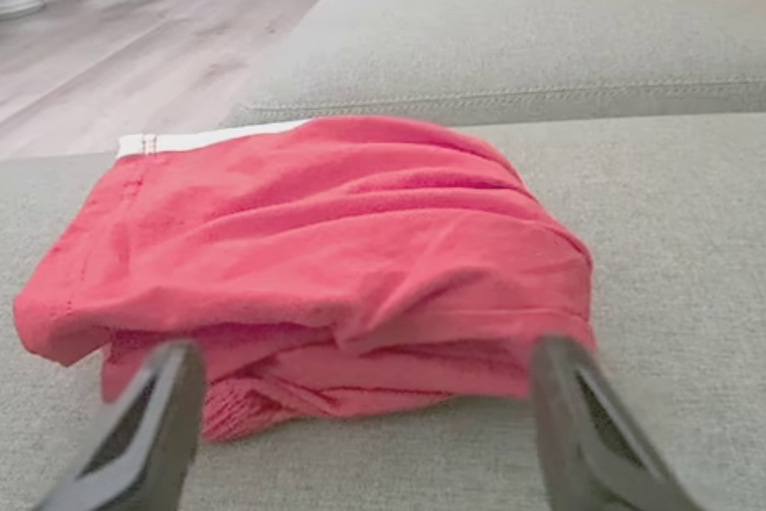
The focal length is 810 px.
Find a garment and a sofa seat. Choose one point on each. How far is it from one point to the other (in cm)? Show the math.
Garment: pixel (334, 245), depth ~ 23.3 cm
Sofa seat: pixel (546, 2), depth ~ 77.8 cm
Offset across the image ~ 33.1 cm
Depth offset = 77.8 - 23.3 = 54.5 cm
Straight-line distance = sqrt(offset across the image**2 + depth offset**2) = sqrt(33.1**2 + 54.5**2) = 63.8 cm
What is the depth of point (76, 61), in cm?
255.2
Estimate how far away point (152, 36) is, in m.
2.72
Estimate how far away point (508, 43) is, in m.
0.71
